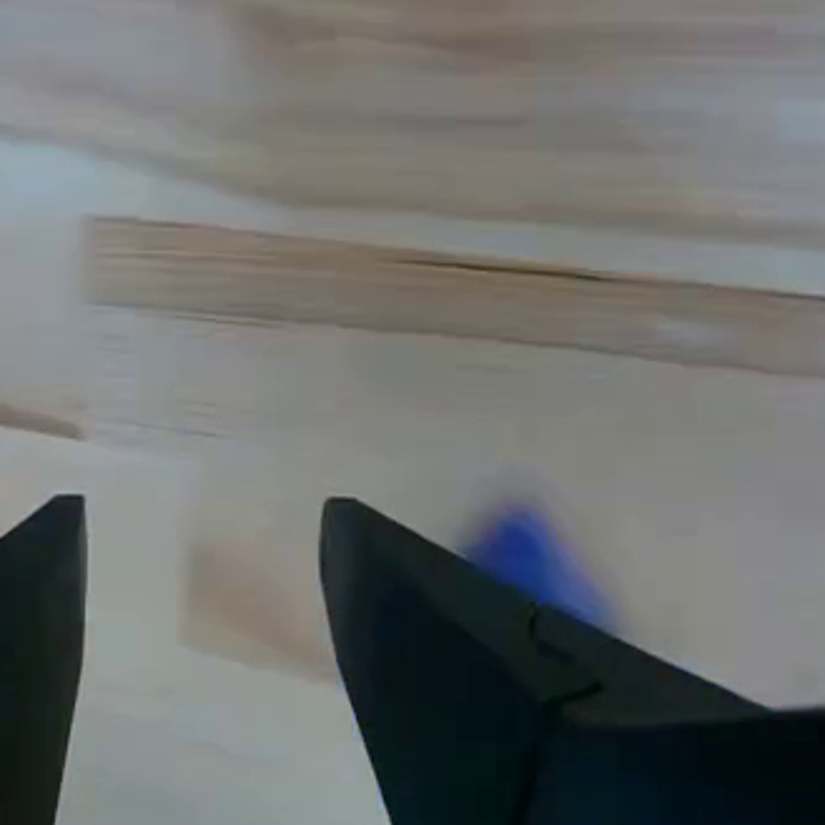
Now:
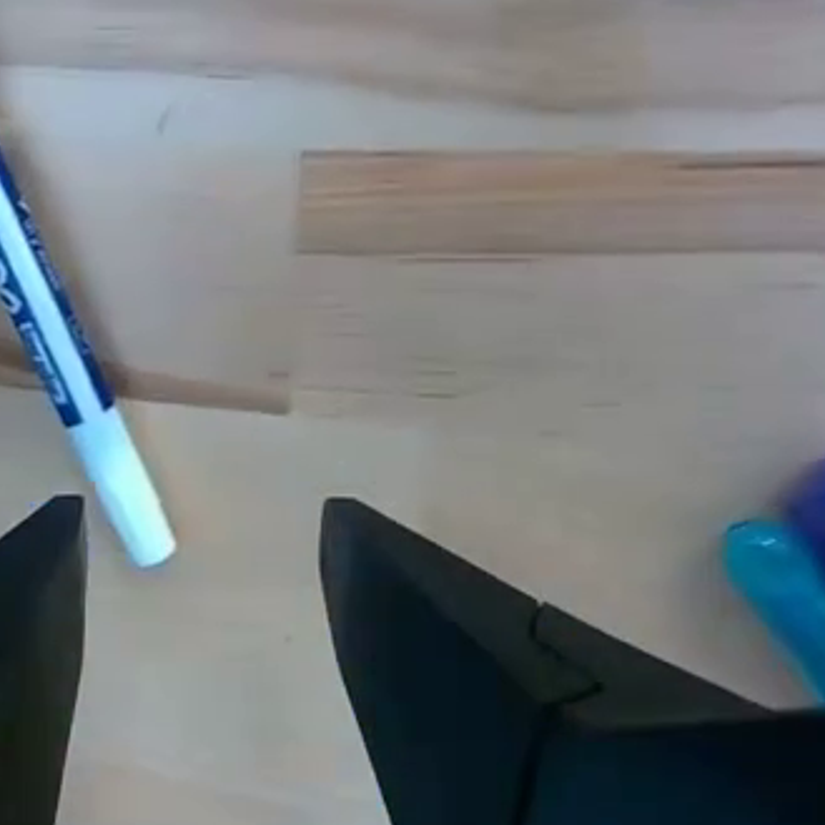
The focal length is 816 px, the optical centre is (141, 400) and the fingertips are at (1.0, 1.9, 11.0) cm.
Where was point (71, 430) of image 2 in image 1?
out of view
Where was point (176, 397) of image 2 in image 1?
out of view
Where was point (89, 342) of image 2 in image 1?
out of view
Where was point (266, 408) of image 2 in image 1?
[63, 433]
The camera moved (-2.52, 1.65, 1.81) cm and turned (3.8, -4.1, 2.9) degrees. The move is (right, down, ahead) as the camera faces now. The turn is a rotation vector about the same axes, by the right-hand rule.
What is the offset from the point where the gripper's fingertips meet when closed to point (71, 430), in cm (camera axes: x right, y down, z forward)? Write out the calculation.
Same point in image 1: out of view, so can't triangulate
Depth by eye ≈ 15.4 cm
Right of the camera = (x - centre x) × depth / focal length = (71 - 141) × 15.4 / 816 = -1.3 cm
Down from the camera = (y - centre y) × depth / focal length = (430 - 400) × 15.4 / 816 = 0.6 cm
Offset = (right, down, depth) - fingertips = (-1.3, 0.6, 15.4) - (1.0, 1.9, 11.0) = (-2.3, -1.3, 4.4) cm
If I closed now, would that point be between the fingertips? no
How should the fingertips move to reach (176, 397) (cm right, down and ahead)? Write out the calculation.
Same point in image 1: out of view, so can't triangulate
Depth by eye ≈ 15.1 cm
Right of the camera = (x - centre x) × depth / focal length = (176 - 141) × 15.1 / 816 = 0.6 cm
Down from the camera = (y - centre y) × depth / focal length = (397 - 400) × 15.1 / 816 = -0.1 cm
Offset = (right, down, depth) - fingertips = (0.6, -0.1, 15.1) - (1.0, 1.9, 11.0) = (-0.4, -2.0, 4.1) cm
If I closed now, would that point be between the fingertips? no
